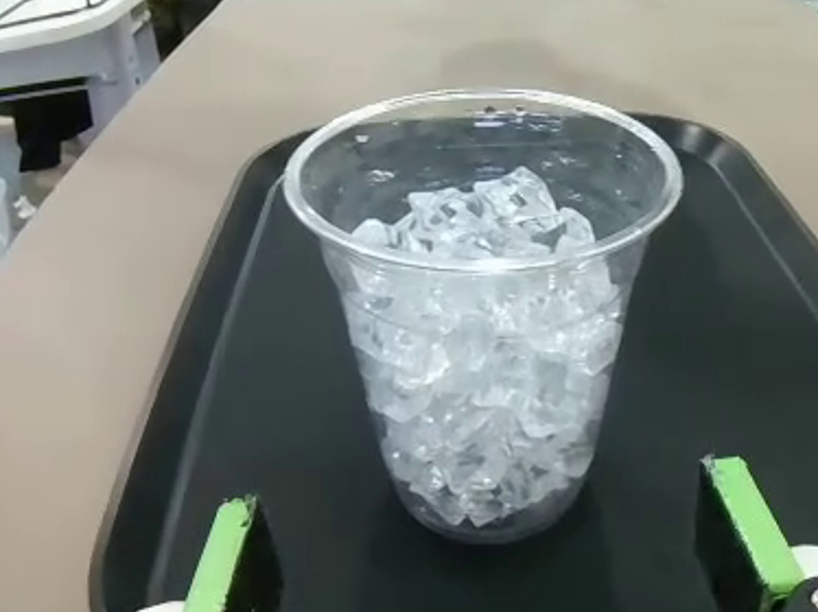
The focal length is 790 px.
What's the biggest dimension of the cup, in inches? No need to be exact. 4
The cup is how far from the camera, in inches? No need to be exact. 7
